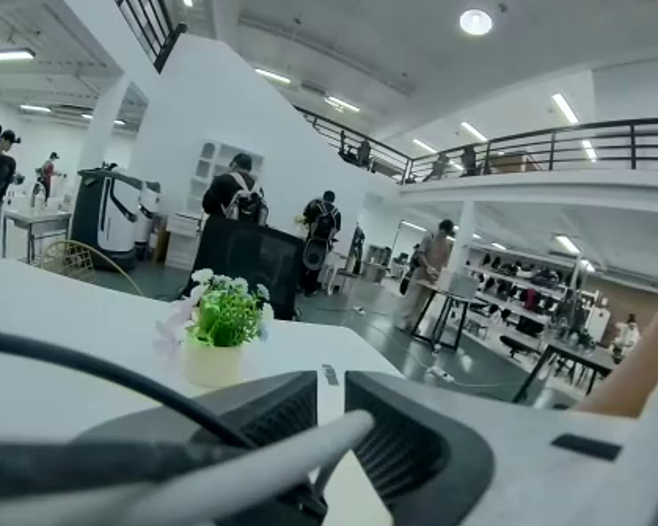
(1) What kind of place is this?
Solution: It is a large, white indoor workspace with tables, shelves and a railed upper level.
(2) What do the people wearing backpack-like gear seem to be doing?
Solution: Working while standing
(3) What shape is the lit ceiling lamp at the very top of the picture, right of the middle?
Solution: Round
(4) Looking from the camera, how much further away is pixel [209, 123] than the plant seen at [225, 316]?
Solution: around 9 feet
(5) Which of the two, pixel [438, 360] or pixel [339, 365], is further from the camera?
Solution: pixel [438, 360]
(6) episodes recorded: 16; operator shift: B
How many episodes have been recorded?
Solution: 16 episodes
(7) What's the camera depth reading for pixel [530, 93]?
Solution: around 12 feet
